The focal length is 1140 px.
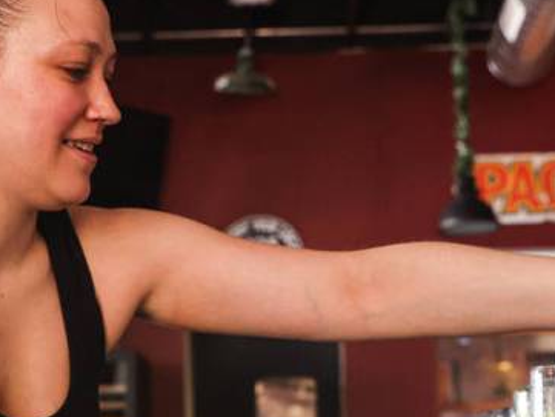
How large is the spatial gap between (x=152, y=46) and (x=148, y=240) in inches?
231

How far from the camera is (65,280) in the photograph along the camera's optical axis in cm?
119

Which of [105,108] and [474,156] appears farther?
[474,156]

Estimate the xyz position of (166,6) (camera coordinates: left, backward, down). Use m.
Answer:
(0.66, -6.88, -1.20)

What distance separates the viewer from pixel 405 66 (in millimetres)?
7127

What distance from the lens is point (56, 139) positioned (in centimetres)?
111

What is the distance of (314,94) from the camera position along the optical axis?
23.3 ft

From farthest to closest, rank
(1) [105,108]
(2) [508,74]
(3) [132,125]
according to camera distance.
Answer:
(2) [508,74], (3) [132,125], (1) [105,108]

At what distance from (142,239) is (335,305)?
236 millimetres

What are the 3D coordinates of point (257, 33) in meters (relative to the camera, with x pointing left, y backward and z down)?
(0.12, -6.90, -1.05)

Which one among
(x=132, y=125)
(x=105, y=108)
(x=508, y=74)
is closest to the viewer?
(x=105, y=108)

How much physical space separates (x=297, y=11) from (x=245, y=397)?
232cm

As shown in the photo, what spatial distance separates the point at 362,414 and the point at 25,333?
5600 millimetres

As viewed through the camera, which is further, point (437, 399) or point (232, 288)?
point (437, 399)

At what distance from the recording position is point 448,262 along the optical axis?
51.0 inches

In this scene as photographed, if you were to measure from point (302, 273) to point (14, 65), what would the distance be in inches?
16.2

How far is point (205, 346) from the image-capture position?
678cm

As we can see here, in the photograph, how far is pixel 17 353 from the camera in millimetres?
1118

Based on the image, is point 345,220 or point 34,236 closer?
point 34,236

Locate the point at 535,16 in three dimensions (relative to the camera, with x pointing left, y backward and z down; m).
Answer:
(-1.18, -5.30, -0.88)

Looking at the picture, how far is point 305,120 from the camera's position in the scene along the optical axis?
7.07m

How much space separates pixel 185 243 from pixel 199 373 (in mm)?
5536

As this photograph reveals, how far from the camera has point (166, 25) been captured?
6907 millimetres
